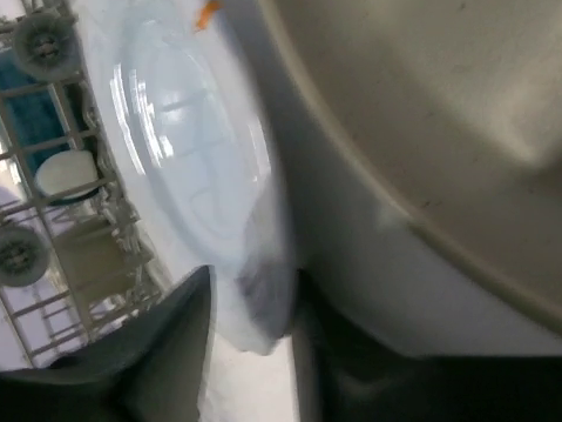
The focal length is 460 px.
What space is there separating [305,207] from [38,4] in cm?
28.7

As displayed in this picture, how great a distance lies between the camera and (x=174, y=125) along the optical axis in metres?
0.176

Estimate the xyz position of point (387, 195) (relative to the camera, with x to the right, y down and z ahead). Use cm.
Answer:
(1.7, -0.2, 7.6)

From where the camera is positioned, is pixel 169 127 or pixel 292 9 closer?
pixel 292 9

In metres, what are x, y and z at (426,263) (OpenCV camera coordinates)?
(0.031, 0.011, 0.098)

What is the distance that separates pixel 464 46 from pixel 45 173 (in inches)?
10.89

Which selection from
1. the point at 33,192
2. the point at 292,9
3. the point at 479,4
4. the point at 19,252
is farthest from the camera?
the point at 33,192

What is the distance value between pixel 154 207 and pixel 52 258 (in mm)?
75

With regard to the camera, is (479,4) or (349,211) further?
(349,211)

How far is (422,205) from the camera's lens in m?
0.074

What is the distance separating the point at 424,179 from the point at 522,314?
0.082 ft

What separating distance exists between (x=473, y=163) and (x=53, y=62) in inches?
8.23

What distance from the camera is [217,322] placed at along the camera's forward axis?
0.585ft

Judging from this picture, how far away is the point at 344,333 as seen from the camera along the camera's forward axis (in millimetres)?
90

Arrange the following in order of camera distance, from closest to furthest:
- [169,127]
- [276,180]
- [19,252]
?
[276,180], [169,127], [19,252]

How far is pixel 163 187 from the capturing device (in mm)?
201

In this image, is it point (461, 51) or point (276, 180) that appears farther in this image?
point (276, 180)

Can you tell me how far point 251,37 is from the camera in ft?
0.399

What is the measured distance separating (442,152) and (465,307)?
0.117ft

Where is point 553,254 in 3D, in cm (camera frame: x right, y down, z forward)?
(3.7, 0.6, 6.4)

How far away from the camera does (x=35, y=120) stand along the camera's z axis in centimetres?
26.9

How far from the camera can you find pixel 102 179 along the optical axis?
30.0 cm

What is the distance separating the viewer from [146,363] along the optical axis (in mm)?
73
